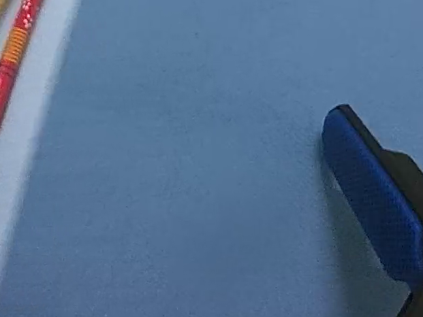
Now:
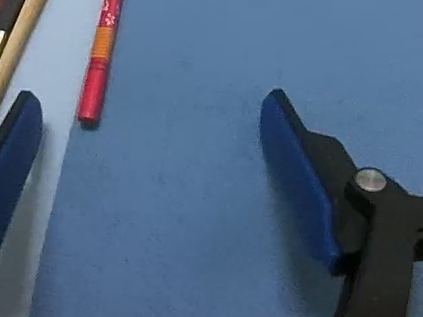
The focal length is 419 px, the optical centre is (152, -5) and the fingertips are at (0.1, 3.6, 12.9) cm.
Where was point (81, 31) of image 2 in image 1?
[55, 24]
